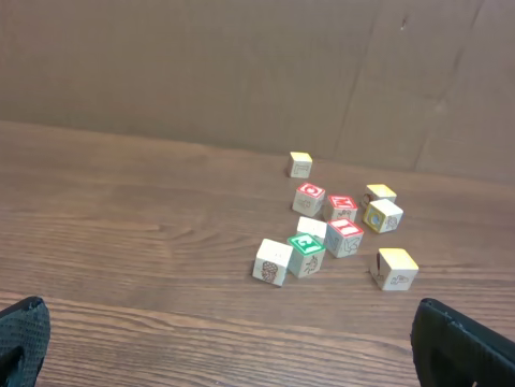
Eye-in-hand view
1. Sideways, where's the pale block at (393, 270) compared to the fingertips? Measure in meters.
0.162 m to the right
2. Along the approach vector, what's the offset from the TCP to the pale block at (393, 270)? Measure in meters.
0.199 m
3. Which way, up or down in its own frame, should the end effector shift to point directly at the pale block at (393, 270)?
down
